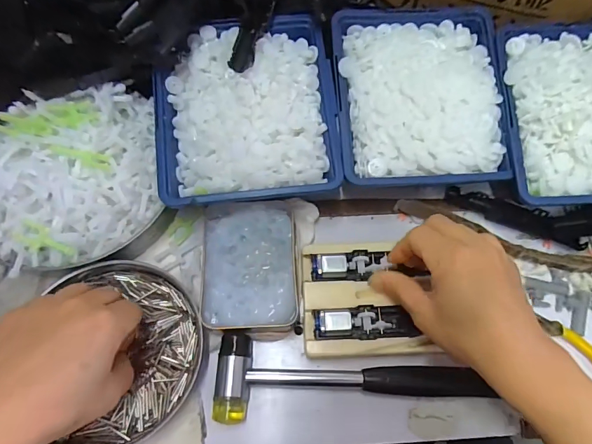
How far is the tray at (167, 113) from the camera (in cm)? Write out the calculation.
Opposite edges: (277, 16), (277, 198)
Real span ≈ 15.1 cm
Span in the image = 198 − 16 = 182 px
Focal length ≈ 400 px
Depth = focal length × real span ÷ span in the image = 400 × 15.1 ÷ 182 = 33.2 cm
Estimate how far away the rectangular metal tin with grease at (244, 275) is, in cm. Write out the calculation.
Opposite edges: (251, 202), (251, 333)
Real span ≈ 10.7 cm
Span in the image = 333 − 202 = 131 px
Depth = focal length × real span ÷ span in the image = 400 × 10.7 ÷ 131 = 32.7 cm
